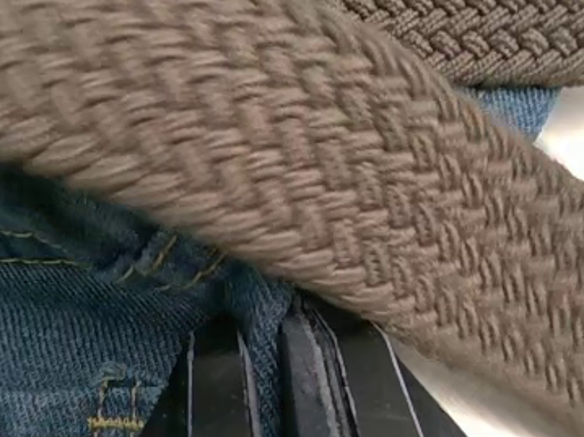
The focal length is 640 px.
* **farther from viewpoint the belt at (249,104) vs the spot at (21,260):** the spot at (21,260)
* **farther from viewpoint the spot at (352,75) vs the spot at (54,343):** the spot at (54,343)
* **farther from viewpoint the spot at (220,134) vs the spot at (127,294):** the spot at (127,294)
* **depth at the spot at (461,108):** 76 mm
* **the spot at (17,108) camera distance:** 59 mm
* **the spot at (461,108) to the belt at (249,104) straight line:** 26 mm
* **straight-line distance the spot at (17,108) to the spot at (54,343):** 46 mm
